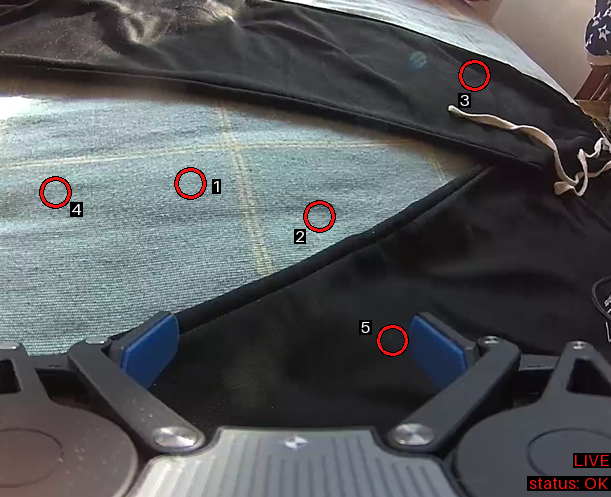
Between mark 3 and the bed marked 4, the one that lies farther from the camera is mark 3.
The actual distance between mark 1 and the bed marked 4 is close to 3in.
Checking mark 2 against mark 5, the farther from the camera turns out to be mark 2.
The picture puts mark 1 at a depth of 9in.
